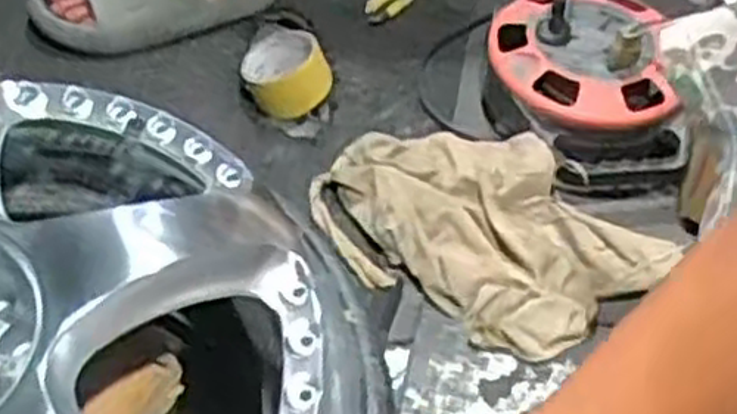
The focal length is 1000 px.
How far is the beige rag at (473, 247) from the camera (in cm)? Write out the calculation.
Endpoints: (355, 138), (595, 320)
Physical size: about 27.2 cm
Size in the image = sqrt((595 - 355)^2 + (320 - 138)^2) = 301 px
Depth = focal length * physical size / size in the image = 1000 * 27.2 / 301 = 90.4 cm
